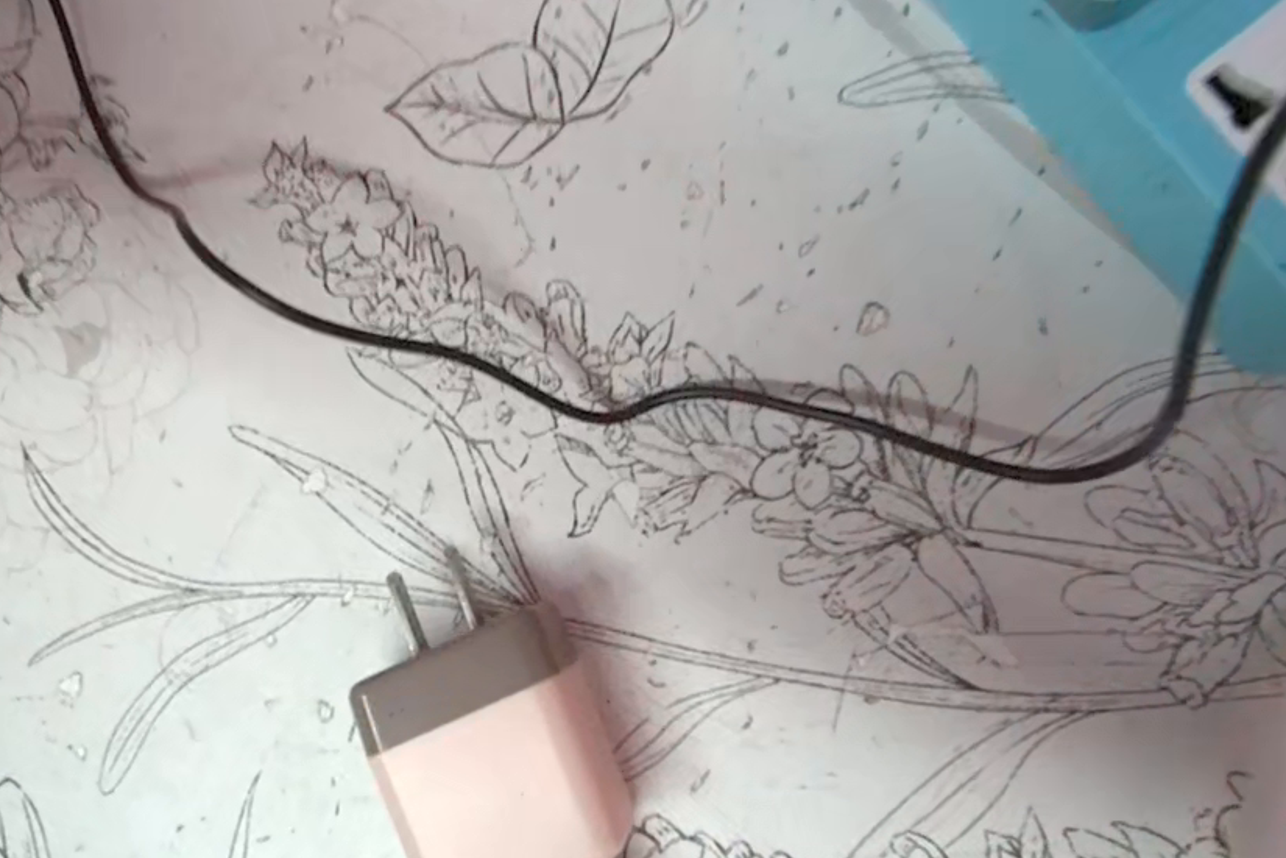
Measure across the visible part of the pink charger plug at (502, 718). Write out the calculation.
Physical size ≈ 4.2 cm
Opposite edges: (373, 767), (587, 687)
Apparent size = √((587 - 373)² + (767 - 687)²) = 228 px
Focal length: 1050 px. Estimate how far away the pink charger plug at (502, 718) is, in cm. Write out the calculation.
Distance = focal length × physical size / apparent size = 1050 × 4.2 / 228 = 19.3 cm
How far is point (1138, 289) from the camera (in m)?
0.194
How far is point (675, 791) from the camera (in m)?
0.209
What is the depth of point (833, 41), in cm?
21.1
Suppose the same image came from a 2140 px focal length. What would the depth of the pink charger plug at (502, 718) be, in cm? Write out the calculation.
Distance = focal length × physical size / apparent size = 2140 × 4.2 / 228 = 39.4 cm
